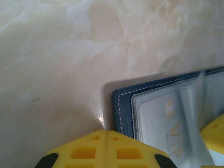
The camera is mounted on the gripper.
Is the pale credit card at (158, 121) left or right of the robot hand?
right
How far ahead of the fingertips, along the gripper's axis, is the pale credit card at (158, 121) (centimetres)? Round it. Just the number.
1
